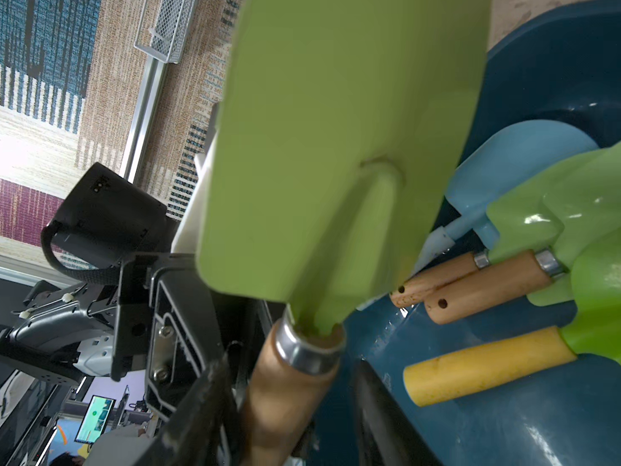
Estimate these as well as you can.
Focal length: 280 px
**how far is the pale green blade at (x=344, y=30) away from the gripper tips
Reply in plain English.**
I estimate 92 millimeters.

